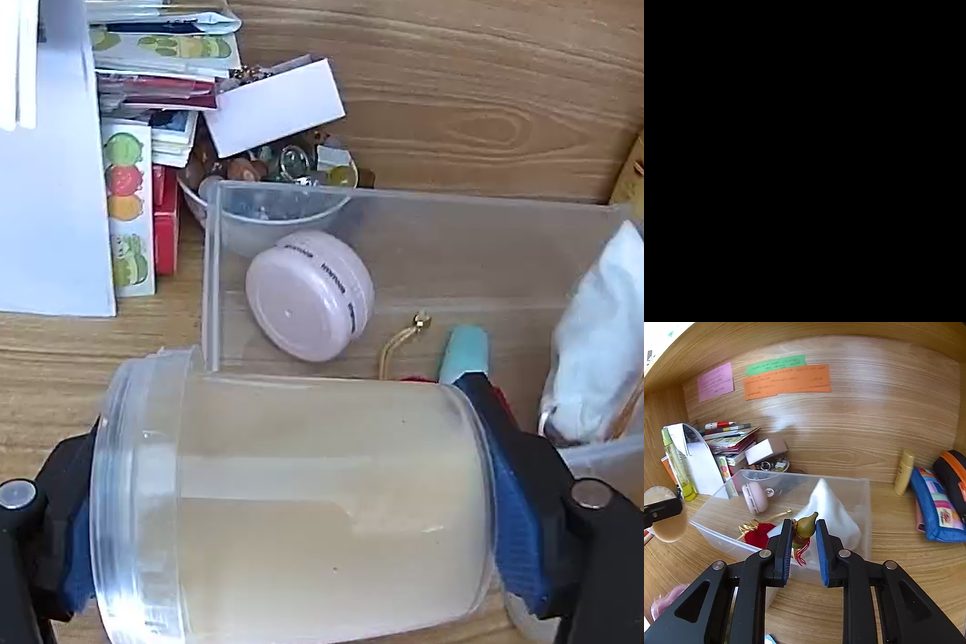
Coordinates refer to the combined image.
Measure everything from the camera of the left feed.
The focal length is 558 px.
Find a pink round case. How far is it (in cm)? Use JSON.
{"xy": [310, 295], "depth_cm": 24.2}
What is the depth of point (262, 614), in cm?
7.1
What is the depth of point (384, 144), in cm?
38.9
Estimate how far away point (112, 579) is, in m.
0.07
